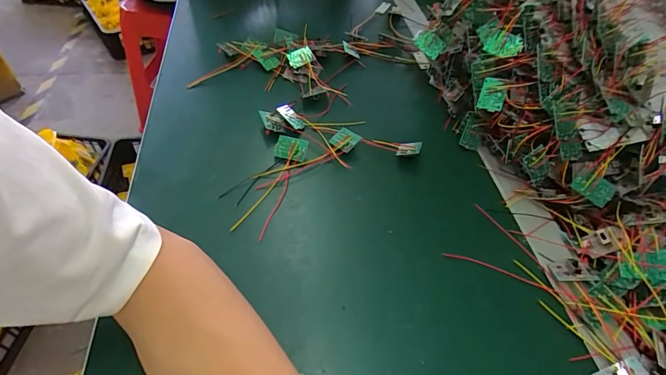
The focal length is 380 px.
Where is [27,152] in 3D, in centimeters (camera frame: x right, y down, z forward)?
(-17.5, -2.0, 21.8)

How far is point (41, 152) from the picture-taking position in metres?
0.226

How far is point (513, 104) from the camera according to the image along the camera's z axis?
414 millimetres

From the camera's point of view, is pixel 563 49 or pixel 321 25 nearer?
pixel 563 49

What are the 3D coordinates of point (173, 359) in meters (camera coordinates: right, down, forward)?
(-0.096, 0.103, 0.229)

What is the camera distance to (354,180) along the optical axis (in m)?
0.420

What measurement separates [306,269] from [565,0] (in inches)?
16.81

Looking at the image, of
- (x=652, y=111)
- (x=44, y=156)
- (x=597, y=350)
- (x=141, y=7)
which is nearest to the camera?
(x=44, y=156)

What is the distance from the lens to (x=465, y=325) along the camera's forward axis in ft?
1.057

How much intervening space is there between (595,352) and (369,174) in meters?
0.256

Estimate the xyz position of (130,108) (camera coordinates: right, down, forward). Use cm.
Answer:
(-96.3, -37.6, 181.9)

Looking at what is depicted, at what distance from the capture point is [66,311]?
0.785ft

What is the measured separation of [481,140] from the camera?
466mm

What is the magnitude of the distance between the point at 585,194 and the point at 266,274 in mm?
325

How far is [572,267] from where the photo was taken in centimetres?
35.1

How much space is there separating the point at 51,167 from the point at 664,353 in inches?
17.99

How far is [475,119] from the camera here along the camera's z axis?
461 mm

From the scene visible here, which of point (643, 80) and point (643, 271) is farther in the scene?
point (643, 80)

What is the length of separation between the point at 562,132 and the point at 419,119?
183mm

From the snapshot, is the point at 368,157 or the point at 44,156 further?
the point at 368,157

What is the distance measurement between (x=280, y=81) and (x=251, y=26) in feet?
0.712

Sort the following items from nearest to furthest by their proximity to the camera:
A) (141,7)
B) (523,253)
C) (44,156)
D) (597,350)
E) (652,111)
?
1. (44,156)
2. (597,350)
3. (523,253)
4. (652,111)
5. (141,7)

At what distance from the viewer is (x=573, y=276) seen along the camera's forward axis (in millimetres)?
347
